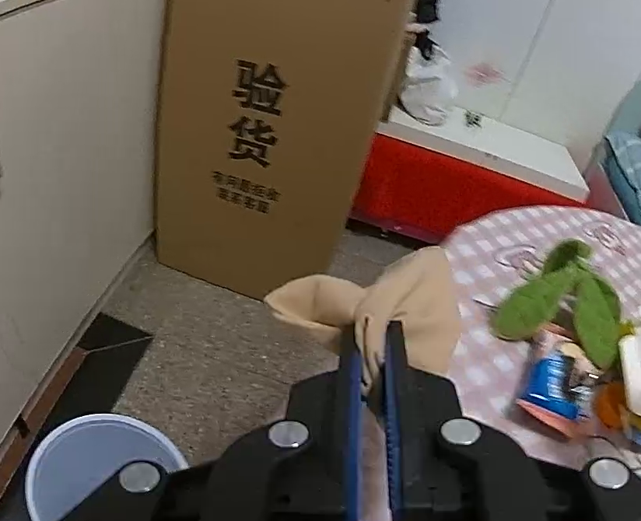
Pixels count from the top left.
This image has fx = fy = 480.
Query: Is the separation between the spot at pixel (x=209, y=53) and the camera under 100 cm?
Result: Yes.
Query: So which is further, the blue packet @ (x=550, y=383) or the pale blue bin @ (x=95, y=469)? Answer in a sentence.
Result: Out of the blue packet @ (x=550, y=383) and the pale blue bin @ (x=95, y=469), the one further from the camera is the pale blue bin.
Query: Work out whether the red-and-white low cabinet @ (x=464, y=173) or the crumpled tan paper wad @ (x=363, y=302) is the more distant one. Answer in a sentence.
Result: Comparing the red-and-white low cabinet @ (x=464, y=173) with the crumpled tan paper wad @ (x=363, y=302), the object at greater depth is the red-and-white low cabinet.
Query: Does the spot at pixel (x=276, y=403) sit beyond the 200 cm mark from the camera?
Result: No.
